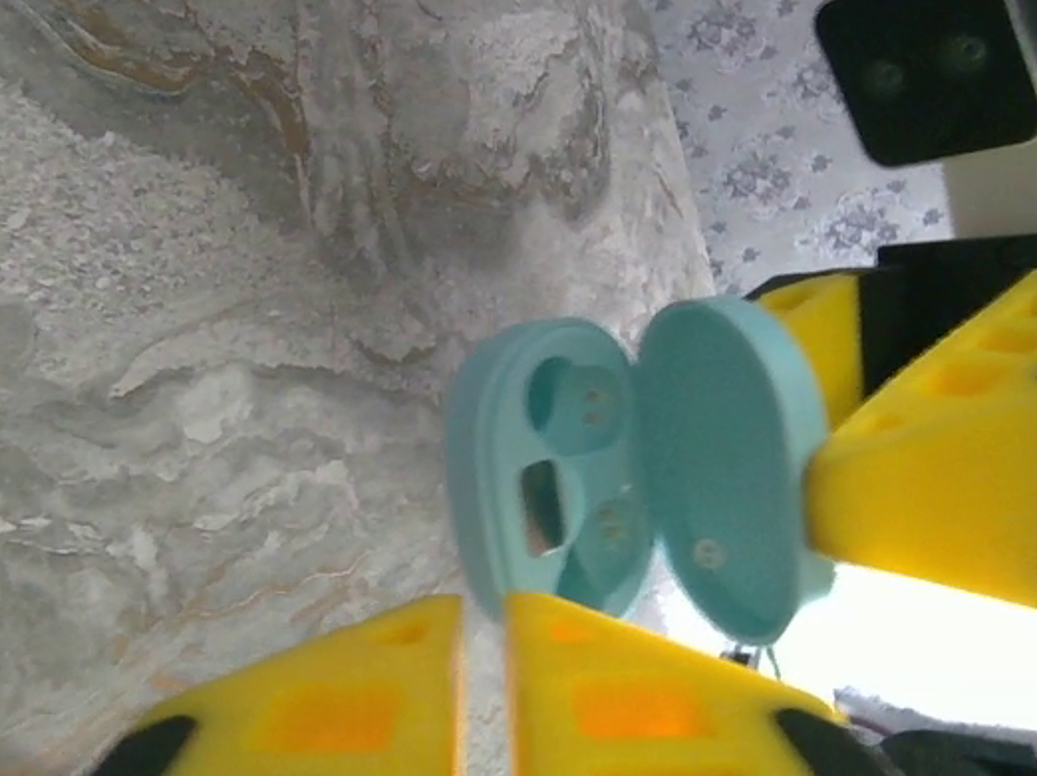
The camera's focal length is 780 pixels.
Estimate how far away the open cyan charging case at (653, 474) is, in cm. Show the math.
Physical span ~ 5.4 cm
Opposite edges: (447, 483), (802, 468)
Span in the image = sqrt((802 - 447)**2 + (483 - 468)**2) = 355 px
Depth = focal length * physical span / span in the image = 780 * 5.4 / 355 = 11.9 cm
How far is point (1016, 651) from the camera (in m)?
0.605
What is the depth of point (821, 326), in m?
0.166
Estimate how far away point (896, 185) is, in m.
0.557
